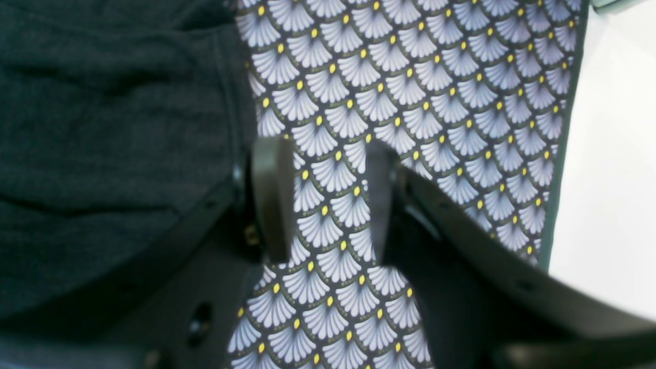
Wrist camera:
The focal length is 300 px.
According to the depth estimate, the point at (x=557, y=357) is 40 mm from the camera.
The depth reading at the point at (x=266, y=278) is 208 mm.
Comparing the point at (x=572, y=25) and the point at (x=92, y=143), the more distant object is the point at (x=572, y=25).
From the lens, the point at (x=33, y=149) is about 180 mm away.
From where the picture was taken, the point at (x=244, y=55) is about 207 mm away.
